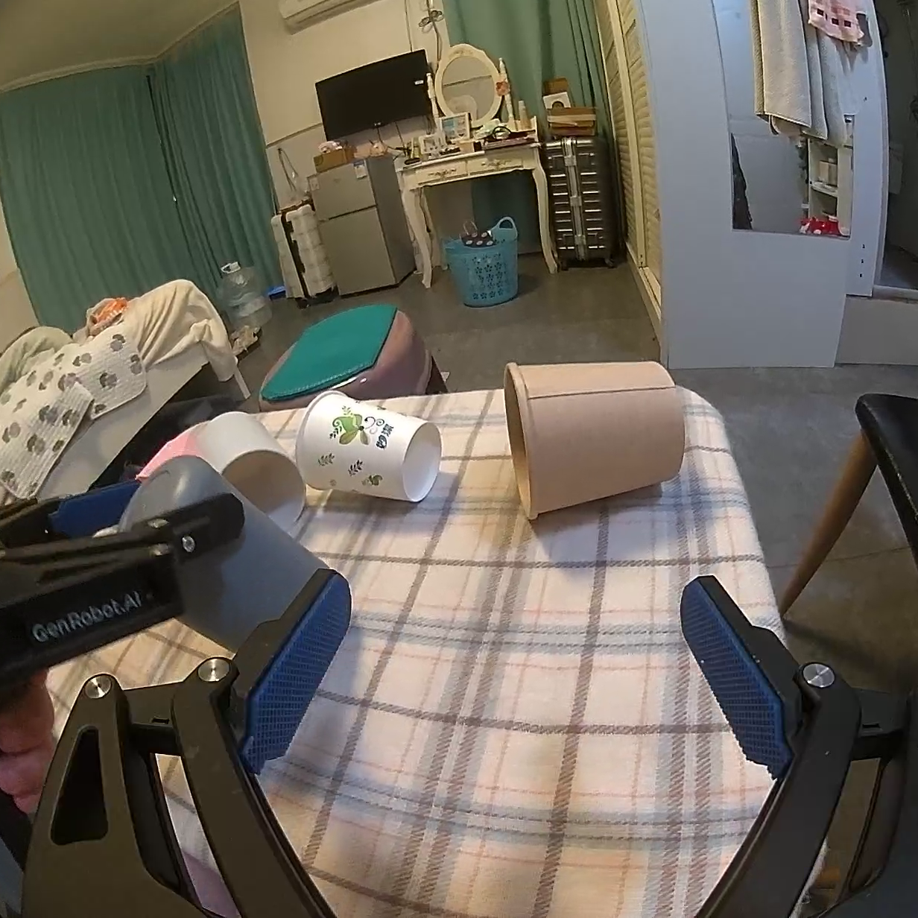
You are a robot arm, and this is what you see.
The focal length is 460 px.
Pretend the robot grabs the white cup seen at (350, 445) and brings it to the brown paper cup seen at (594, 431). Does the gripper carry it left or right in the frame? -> right
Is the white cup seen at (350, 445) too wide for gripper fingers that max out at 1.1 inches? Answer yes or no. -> yes
